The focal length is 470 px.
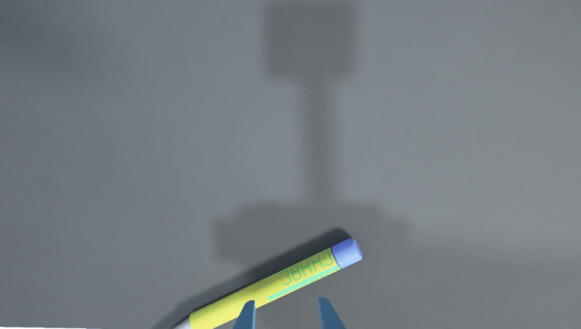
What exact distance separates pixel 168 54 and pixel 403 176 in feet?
0.436

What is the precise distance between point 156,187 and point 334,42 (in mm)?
119

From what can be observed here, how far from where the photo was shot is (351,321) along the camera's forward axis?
264mm

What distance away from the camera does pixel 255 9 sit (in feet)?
0.734

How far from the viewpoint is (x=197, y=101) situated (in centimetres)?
23.7

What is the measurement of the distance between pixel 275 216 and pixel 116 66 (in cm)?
11.1

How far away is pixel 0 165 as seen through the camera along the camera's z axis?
25.3cm

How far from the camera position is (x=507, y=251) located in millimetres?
247

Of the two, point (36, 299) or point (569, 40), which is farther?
point (36, 299)

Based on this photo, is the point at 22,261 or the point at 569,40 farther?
the point at 22,261

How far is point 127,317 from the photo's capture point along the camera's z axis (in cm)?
27.2

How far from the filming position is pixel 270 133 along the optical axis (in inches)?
9.40

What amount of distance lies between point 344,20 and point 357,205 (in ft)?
0.306

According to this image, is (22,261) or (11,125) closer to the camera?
(11,125)

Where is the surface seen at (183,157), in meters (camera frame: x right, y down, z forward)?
(-0.056, -0.004, 0.245)

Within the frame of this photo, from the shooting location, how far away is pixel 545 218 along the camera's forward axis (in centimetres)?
24.1

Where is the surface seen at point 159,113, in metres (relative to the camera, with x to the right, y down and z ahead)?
(-0.067, -0.026, 0.240)
